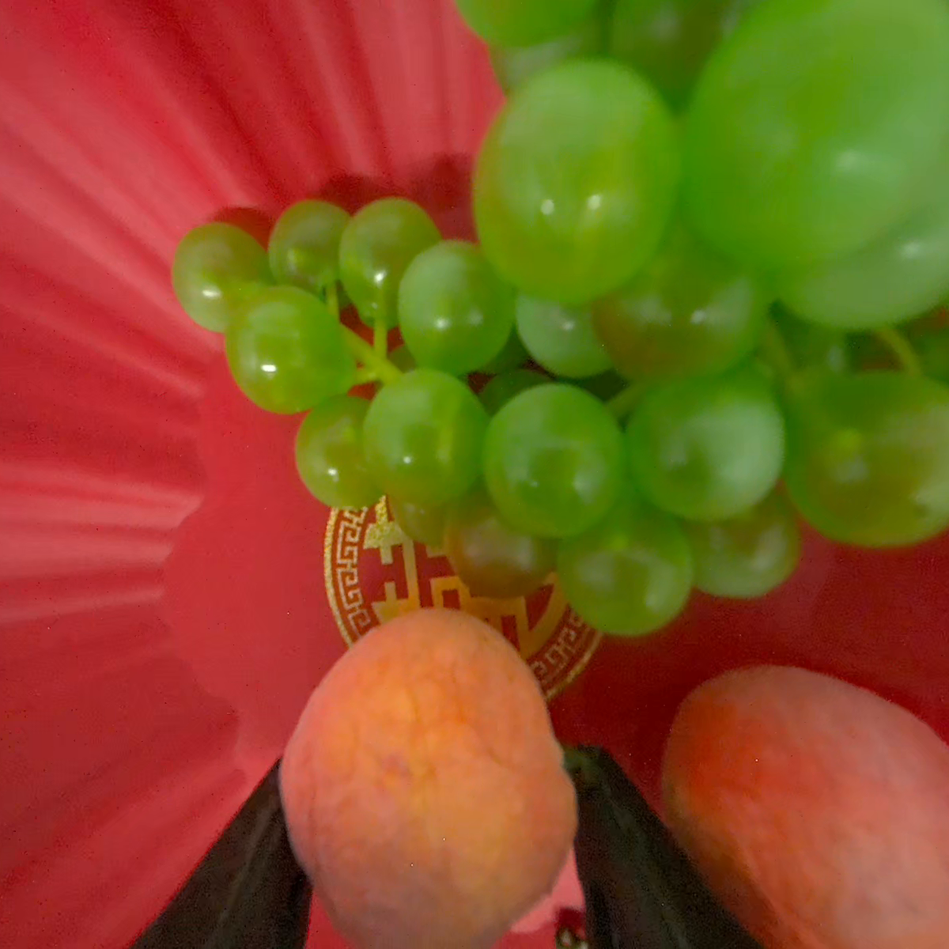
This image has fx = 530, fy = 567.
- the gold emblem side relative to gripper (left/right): Left
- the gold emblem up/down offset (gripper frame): Up 1.9 cm
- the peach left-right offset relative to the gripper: Left 0.2 cm
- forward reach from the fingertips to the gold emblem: 2.9 cm
